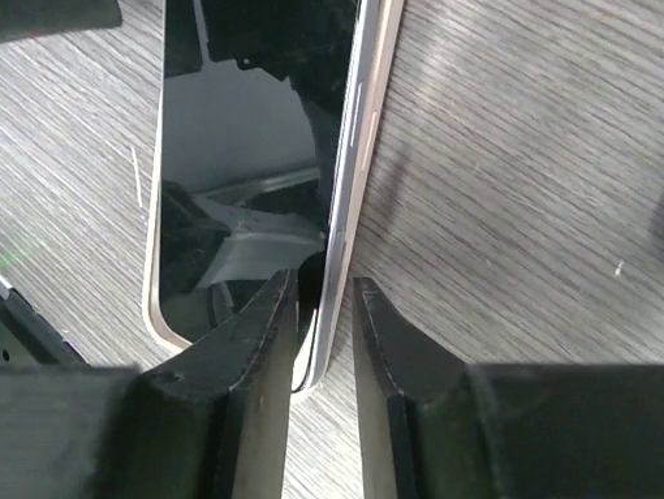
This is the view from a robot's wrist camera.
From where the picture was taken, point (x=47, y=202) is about 22.8 centimetres away.
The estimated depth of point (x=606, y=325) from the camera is 13.3 centimetres.
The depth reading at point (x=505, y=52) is 12.8 centimetres.
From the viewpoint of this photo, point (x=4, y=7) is 14.2 centimetres away.
